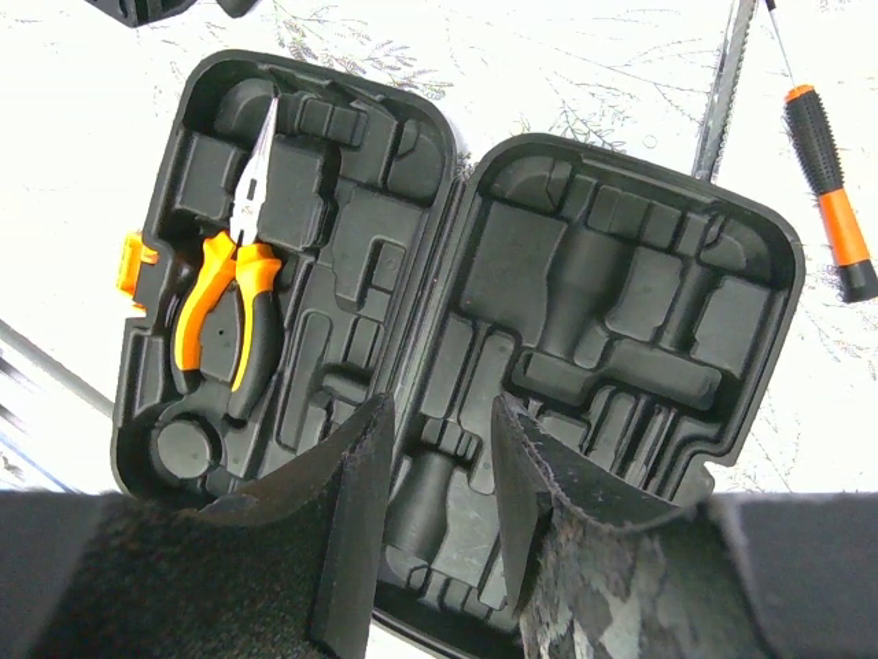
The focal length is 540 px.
To centre the orange latch in view, should the wrist camera pan right or left? Answer: left
Taking x to grow rightward, would the offset dx = x_centre - x_object for the orange latch be positive or negative? Answer: positive
